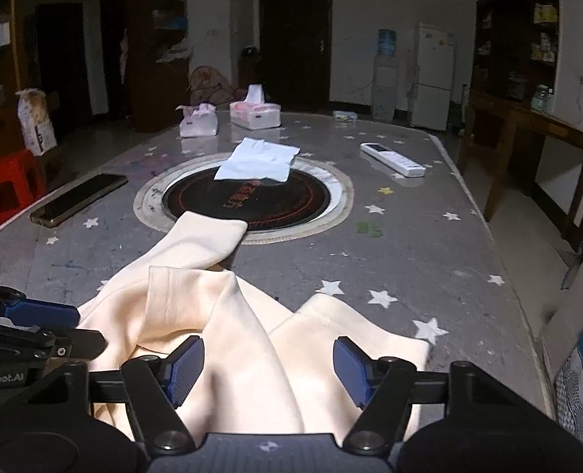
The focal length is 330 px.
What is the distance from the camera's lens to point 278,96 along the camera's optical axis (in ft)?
15.033

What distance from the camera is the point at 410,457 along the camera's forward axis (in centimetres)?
4.6

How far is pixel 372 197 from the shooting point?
0.463 m

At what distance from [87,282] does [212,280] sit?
155 mm

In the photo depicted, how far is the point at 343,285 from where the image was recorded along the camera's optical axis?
296 millimetres

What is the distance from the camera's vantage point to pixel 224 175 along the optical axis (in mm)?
516

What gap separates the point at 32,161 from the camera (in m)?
1.533

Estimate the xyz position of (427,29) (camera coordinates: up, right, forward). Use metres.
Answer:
(2.659, 1.756, 3.395)

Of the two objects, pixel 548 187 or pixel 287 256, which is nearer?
pixel 287 256

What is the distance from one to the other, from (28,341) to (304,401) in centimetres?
16.0

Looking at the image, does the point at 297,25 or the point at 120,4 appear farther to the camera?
the point at 297,25

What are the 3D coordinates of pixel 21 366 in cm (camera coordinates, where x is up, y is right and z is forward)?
(-5.4, -11.5, 10.0)

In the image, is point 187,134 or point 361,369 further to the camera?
point 187,134

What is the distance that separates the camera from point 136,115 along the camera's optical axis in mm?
3516

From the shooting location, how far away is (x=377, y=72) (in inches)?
162.31

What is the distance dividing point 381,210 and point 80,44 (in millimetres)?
5271

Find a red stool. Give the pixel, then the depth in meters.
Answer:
(10,183), 1.375 meters

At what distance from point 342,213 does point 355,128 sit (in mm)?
506
